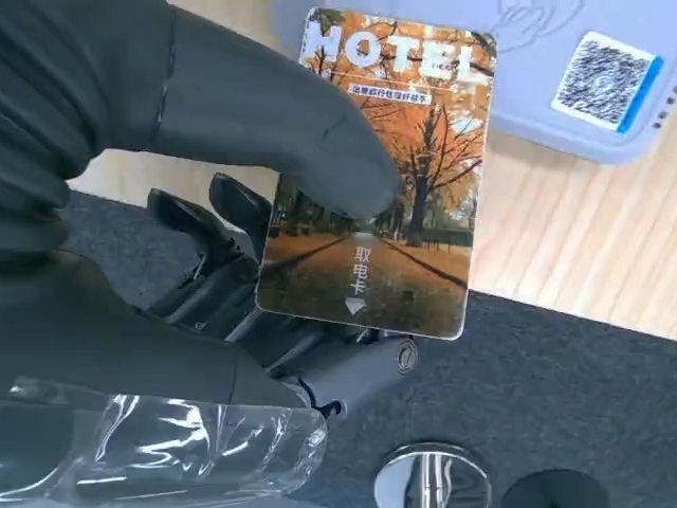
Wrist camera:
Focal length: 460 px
Query: Does this frame include the orange hotel card? True or false?
Result: True
Query: Quick one: the surface at (x=472, y=411) or the surface at (x=452, y=110), which is farther out from the camera?
Result: Seen from the camera, of the surface at (x=452, y=110) and the surface at (x=472, y=411) the further one is the surface at (x=472, y=411).
